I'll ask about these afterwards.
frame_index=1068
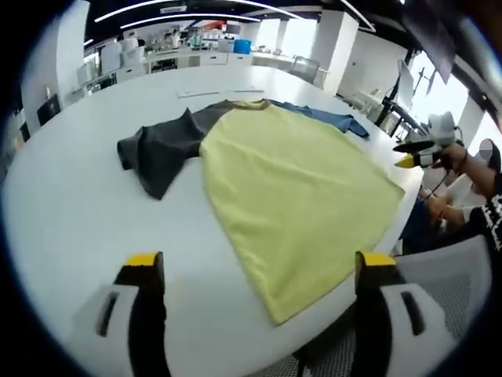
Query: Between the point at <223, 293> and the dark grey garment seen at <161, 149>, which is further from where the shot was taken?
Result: The dark grey garment seen at <161, 149>
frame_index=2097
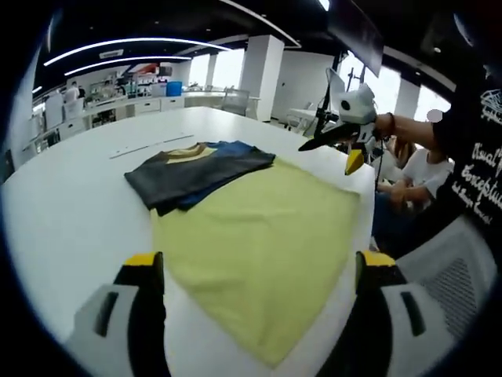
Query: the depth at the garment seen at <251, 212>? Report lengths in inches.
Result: 9.9 inches
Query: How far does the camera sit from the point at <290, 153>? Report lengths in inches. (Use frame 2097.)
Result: 19.8 inches
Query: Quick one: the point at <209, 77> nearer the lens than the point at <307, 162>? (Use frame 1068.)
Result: No
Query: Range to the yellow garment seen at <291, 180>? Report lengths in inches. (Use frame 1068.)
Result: 9.3 inches
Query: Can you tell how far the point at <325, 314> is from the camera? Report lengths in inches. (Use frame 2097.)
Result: 5.0 inches
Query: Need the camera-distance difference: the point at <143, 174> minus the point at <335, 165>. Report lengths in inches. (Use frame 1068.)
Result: -3.8 inches
